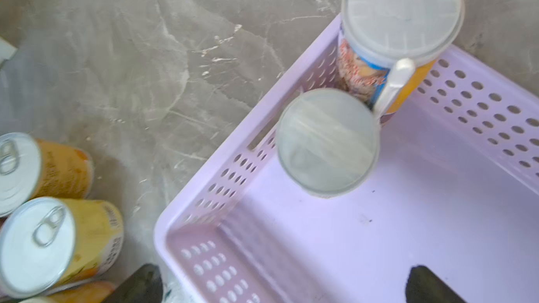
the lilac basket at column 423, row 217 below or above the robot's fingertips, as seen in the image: Above
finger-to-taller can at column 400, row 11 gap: 0.140 meters
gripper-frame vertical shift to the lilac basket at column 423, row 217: Down: 0.092 meters
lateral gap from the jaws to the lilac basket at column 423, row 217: Right: 0.135 meters
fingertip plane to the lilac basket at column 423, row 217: 0.125 meters
